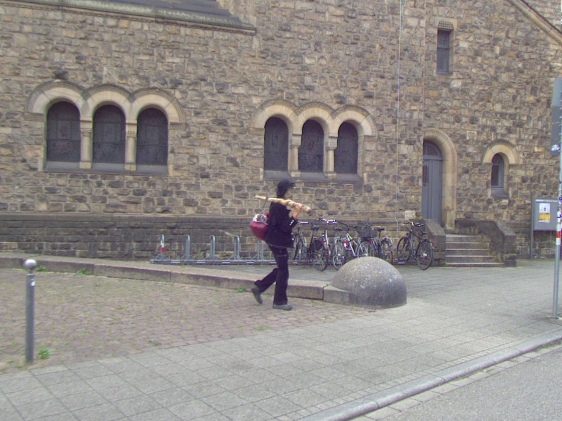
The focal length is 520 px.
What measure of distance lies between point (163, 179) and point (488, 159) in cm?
1038

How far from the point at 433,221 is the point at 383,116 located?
314cm

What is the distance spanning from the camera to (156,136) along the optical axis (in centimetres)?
1318

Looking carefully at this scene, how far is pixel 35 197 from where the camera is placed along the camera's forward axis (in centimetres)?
1198

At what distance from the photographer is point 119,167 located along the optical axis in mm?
12673

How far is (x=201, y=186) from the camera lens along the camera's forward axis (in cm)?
1310

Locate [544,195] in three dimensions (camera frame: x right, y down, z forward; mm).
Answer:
(8538, -473, 16911)

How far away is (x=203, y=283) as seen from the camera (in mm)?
9083

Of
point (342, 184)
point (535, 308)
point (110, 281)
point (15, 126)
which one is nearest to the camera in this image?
point (535, 308)

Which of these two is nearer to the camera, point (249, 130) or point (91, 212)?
point (91, 212)

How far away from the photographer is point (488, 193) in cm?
1671

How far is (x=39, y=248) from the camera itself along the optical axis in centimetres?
1191

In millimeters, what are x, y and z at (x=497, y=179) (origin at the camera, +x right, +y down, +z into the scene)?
(7864, -1070, 18965)

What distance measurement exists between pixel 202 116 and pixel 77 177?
10.9 ft

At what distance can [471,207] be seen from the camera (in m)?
16.6

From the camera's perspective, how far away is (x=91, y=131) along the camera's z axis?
1264cm

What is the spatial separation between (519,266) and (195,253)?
8692 millimetres

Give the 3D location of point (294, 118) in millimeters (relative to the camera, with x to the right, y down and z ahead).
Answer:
(365, -2324, 13797)

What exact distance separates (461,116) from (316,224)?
7.23 metres

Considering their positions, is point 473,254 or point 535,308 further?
point 473,254

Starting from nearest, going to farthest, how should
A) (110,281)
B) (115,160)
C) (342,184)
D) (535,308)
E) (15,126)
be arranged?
(535,308) < (110,281) < (15,126) < (115,160) < (342,184)

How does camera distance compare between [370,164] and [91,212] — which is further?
[370,164]

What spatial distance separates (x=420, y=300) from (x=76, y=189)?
820 centimetres
